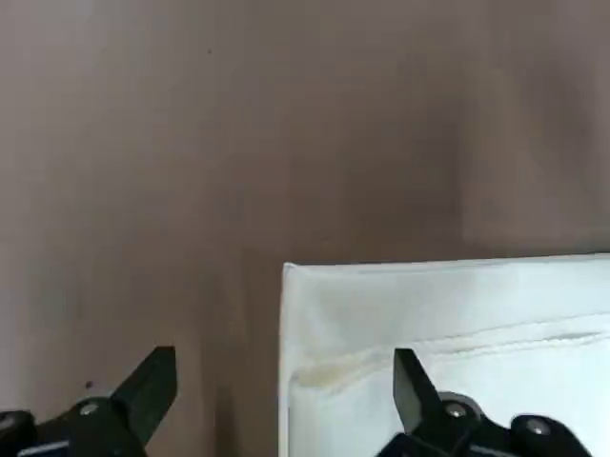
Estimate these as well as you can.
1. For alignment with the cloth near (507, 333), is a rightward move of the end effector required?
yep
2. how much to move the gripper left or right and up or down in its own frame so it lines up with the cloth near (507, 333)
Right 13.4 cm, down 2.2 cm.
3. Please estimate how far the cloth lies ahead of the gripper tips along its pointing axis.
7.6 cm.
